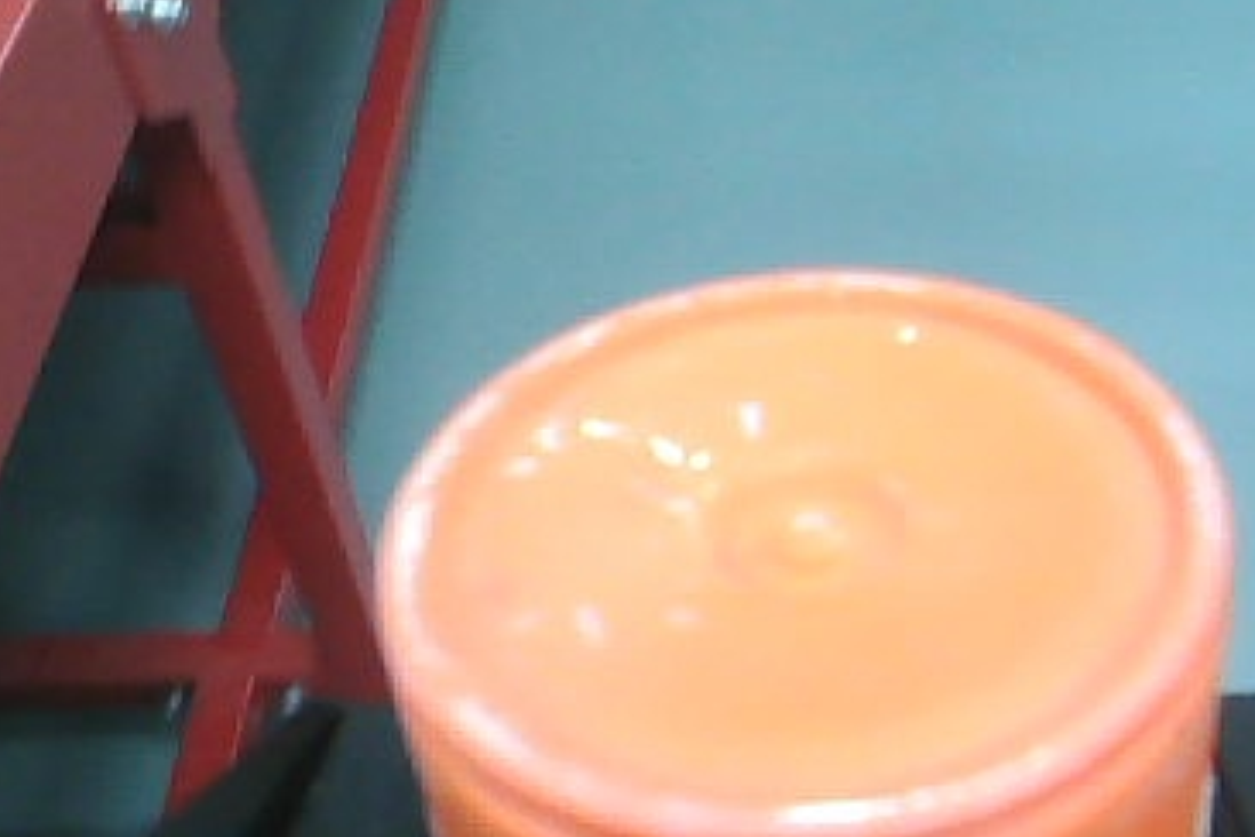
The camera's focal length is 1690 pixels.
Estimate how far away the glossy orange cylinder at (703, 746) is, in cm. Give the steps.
Physical size ≈ 4.6 cm
Edge pixels: (409, 746), (1215, 746)
Size in pixels = 1215 - 409 = 806 px
Depth = focal length × physical size / size in pixels = 1690 × 4.6 / 806 = 9.6 cm
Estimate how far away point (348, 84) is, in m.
1.83
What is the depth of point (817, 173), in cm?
175.0
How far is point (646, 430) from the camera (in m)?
0.11
